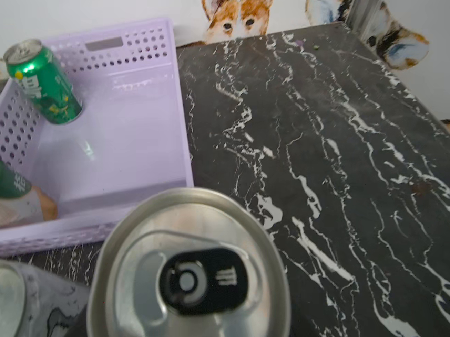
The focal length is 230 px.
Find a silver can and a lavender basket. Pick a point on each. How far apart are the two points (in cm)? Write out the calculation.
Silver can: pixel (191, 287), depth: about 7.3 cm
Lavender basket: pixel (102, 161), depth: about 34.7 cm
Gap across the image: about 13.7 cm
Depth gap = 34.7 - 7.3 = 27.4 cm
Distance = sqrt(gap across the image^2 + depth gap^2) = sqrt(13.7^2 + 27.4^2) = 30.6 cm
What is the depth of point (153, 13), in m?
0.464
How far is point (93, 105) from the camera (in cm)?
42.1
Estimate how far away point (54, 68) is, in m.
0.337
